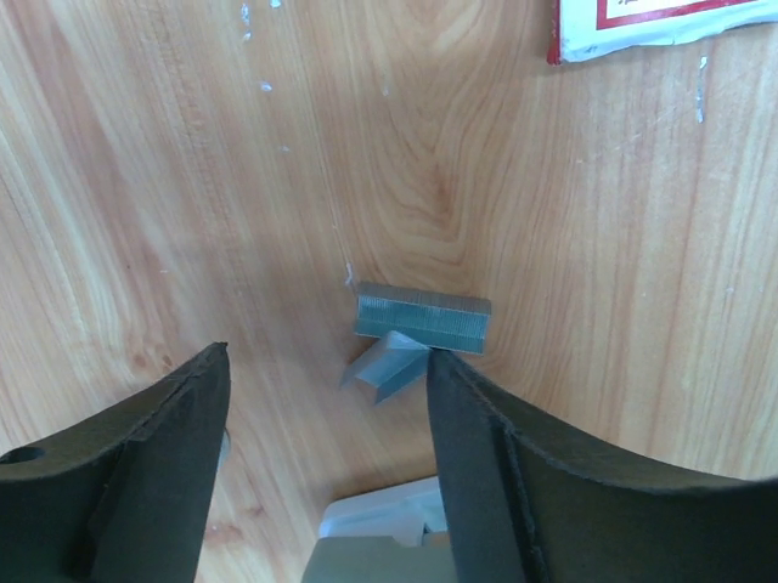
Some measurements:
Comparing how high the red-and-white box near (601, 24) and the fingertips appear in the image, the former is higher.
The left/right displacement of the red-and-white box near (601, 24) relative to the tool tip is 0.05 metres to the right.
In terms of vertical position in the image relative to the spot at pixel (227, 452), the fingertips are further up.
